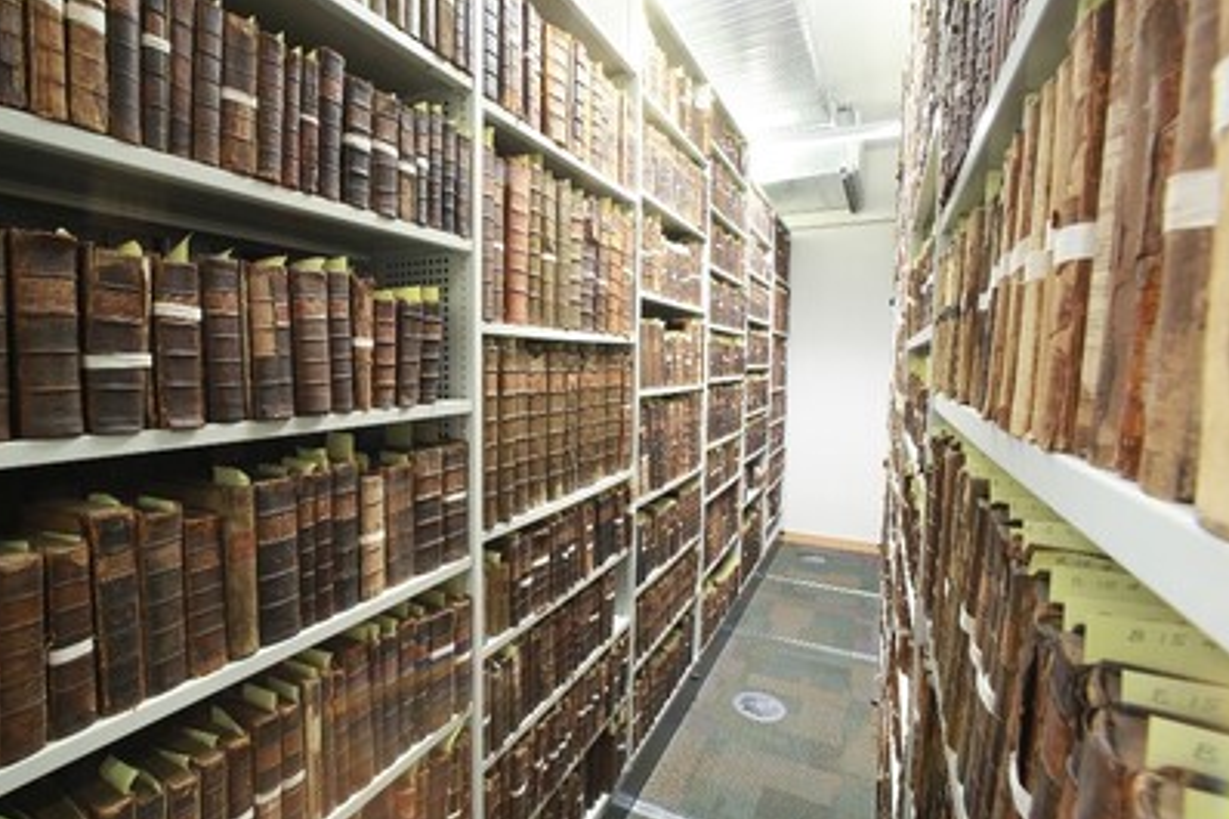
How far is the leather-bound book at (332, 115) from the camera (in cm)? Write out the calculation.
Edges: (331, 49), (331, 198)
Real span: about 24.0 cm
Span in pixels = 198 - 49 = 149 px
Focal length: about 620 px
Depth = focal length * real span / span in pixels = 620 * 24.0 / 149 = 99.9 cm
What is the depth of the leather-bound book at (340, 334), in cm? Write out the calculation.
Edges: (338, 256), (343, 412)
Real span: about 25.7 cm
Span in pixels = sqrt((343 - 338)^2 + (412 - 256)^2) = 156 px
Depth = focal length * real span / span in pixels = 620 * 25.7 / 156 = 102.1 cm
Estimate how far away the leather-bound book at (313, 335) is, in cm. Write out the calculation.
Edges: (308, 258), (314, 415)
Real span: about 24.4 cm
Span in pixels = sqrt((314 - 308)^2 + (415 - 258)^2) = 157 px
Depth = focal length * real span / span in pixels = 620 * 24.4 / 157 = 96.4 cm
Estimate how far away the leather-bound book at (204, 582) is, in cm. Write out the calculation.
Edges: (201, 509), (208, 673)
Real span: about 21.9 cm
Span in pixels = sqrt((208 - 201)^2 + (673 - 509)^2) = 164 px
Depth = focal length * real span / span in pixels = 620 * 21.9 / 164 = 82.8 cm
